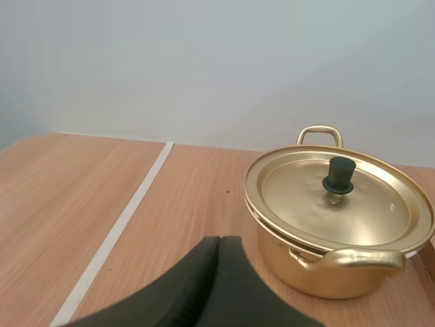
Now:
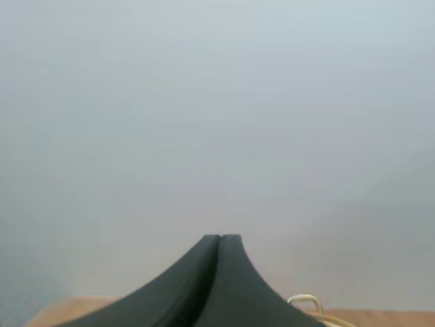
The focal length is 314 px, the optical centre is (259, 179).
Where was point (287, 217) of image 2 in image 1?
[307, 40]
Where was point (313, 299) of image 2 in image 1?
[332, 131]
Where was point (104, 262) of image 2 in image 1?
[82, 92]
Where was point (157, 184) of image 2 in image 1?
out of view
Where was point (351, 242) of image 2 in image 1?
[382, 80]
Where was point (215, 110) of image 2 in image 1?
out of view
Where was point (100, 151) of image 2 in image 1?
out of view
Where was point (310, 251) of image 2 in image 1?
[331, 89]
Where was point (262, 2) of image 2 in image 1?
out of view
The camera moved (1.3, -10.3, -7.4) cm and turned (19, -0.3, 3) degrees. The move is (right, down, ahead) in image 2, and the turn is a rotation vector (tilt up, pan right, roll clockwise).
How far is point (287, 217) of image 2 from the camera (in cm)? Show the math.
Match in image 1: (307, 40)
Lens distortion: small
Corrected for the turn = (307, 40) rotated by (-19, 0.3, -3) degrees = (300, 150)
Shift in y = 150 - 217 = -67 px
Pixels from centre = 150 - 179 = -29 px
Depth = (focal length * move down - pixels from centre * move ahead) / shift = (314 * (-10.3) - (-29) * (-7.4)) / (-67) = (-3234.2 - 214.6) / (-67) = -3448.8 / (-67) = 51.5 cm
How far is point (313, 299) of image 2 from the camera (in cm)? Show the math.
Match in image 1: (332, 131)
Lens distortion: small
Corrected for the turn = (332, 131) rotated by (-19, 0.3, -3) degrees = (334, 232)
Shift in y = 232 - 299 = -67 px
Pixels from centre = 232 - 179 = 53 px
Depth = (focal length * move down - pixels from centre * move ahead) / shift = (314 * (-10.3) - 53 * (-7.4)) / (-67) = (-3234.2 - (-392.2)) / (-67) = -2842 / (-67) = 42.4 cm
